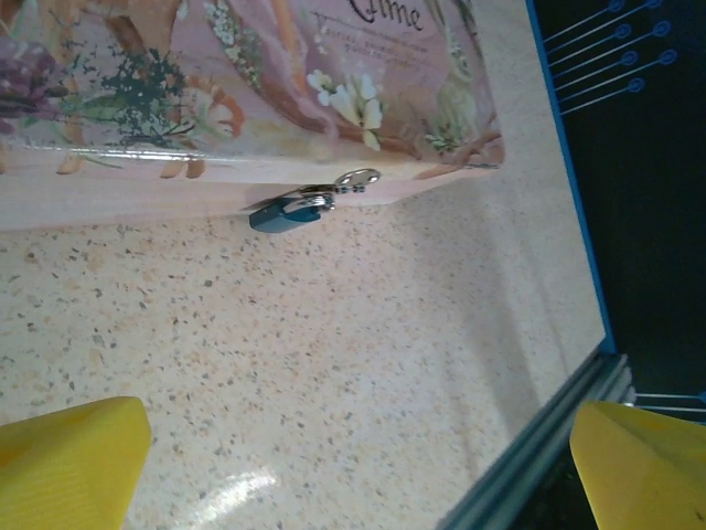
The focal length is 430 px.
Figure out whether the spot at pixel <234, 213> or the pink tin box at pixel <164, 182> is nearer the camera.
the pink tin box at pixel <164, 182>

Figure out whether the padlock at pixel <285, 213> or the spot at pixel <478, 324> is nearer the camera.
the padlock at pixel <285, 213>

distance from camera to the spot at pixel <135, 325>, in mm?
~174 mm

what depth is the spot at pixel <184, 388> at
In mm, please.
~184 mm

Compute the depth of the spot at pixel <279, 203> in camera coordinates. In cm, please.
~18.9 cm

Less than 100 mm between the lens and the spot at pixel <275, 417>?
no

